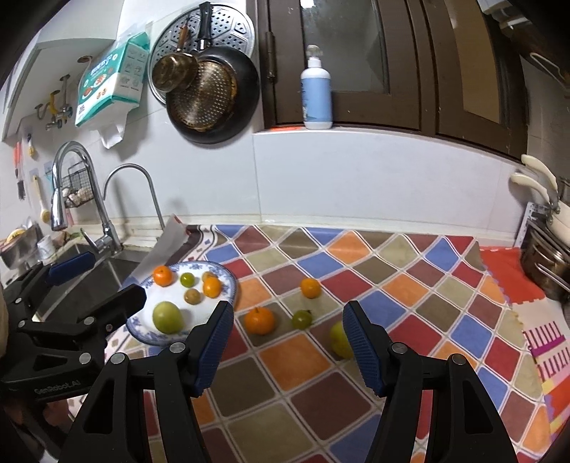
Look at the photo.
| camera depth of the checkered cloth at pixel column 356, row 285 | 366 mm |
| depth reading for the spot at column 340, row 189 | 440 mm |
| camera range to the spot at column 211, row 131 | 389 mm |
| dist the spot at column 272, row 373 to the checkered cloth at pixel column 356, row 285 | 210 mm |
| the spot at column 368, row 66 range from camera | 346 mm |
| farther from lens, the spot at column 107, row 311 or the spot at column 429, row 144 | the spot at column 429, row 144 |
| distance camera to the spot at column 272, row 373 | 235 mm |
